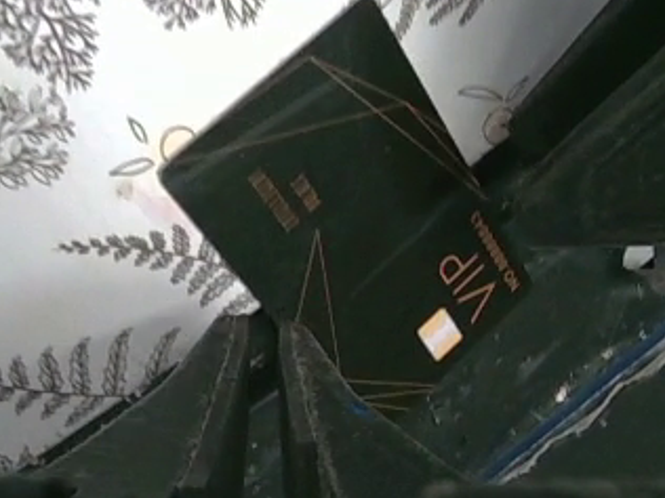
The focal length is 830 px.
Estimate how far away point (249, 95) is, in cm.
15.4
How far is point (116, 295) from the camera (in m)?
0.154
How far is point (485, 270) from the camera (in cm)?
19.3
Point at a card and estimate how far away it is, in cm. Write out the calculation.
Location: (331, 185)
Endpoints: (263, 306), (454, 145)
Apparent span = √((454 - 263)² + (306 - 145)²) = 250 px
Physical span ≈ 5.4 cm
Distance = focal length · physical span / apparent span = 830 · 5.4 / 250 = 17.9 cm
